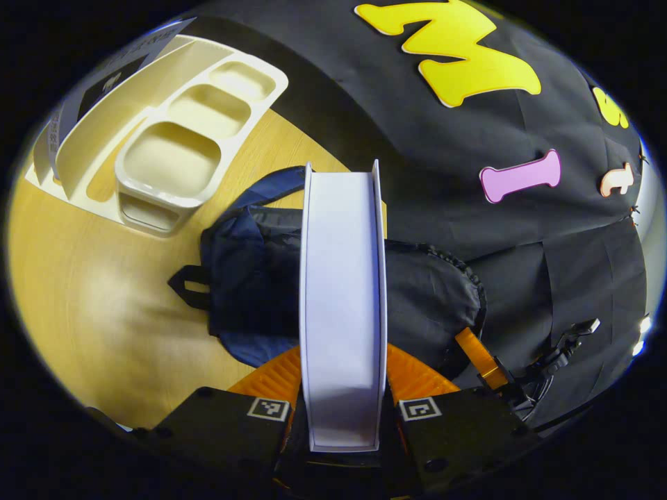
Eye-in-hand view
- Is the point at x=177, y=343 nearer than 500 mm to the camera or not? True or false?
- True
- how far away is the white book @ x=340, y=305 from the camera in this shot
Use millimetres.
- 95 mm from the camera.
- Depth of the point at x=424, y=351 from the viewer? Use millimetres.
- 266 mm, roughly.
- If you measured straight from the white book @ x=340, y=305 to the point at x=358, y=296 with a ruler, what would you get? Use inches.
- My estimate is 0.3 in.
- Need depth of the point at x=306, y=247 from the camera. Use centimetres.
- 10.2 cm or so.
